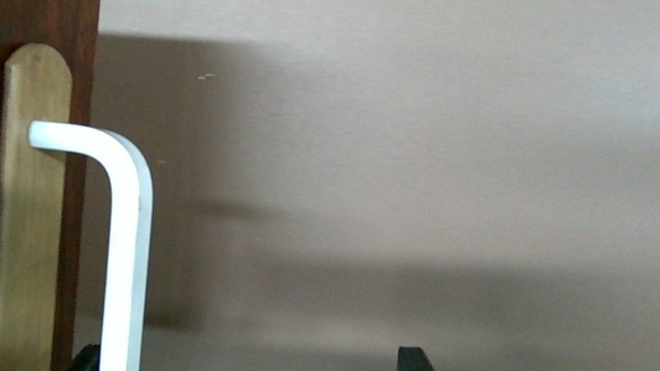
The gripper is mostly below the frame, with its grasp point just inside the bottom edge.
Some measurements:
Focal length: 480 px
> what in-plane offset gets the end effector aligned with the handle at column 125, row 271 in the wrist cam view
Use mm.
left 33, then up 40
